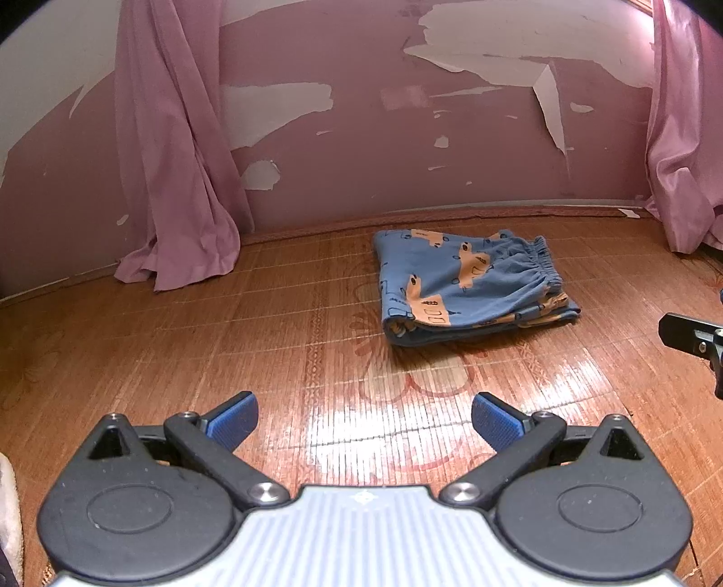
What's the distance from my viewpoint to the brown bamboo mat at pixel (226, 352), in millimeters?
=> Close to 336 mm.
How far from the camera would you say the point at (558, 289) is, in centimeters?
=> Around 32.2 cm.
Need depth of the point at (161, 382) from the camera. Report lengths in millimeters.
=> Maybe 302 mm.
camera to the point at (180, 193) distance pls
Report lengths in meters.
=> About 0.506 m from the camera.
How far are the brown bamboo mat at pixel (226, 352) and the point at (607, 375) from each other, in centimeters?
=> roughly 38.7 cm
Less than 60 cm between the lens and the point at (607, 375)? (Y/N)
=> Y
